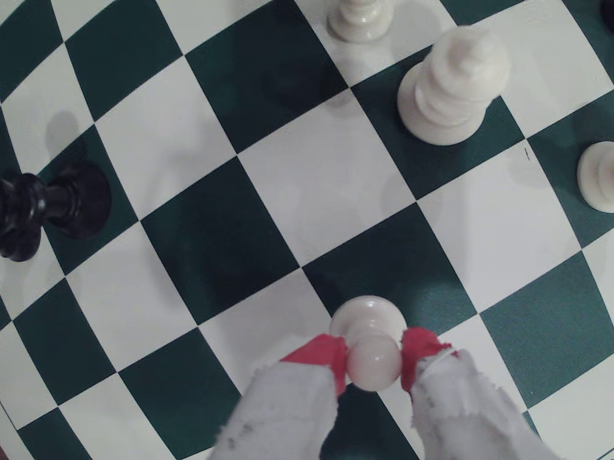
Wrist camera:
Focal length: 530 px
A straight line from the surface at column 214, row 254 to the surface at column 551, row 251 would be 3.8 inches long.
The surface at column 214, row 254 is at a depth of 5.8 inches.
The surface at column 273, row 324 appears at a camera distance of 5.8 inches.
The camera depth at the surface at column 365, row 433 is 5.7 inches.
In camera coordinates, the surface at column 551, row 251 has a depth of 5.3 inches.
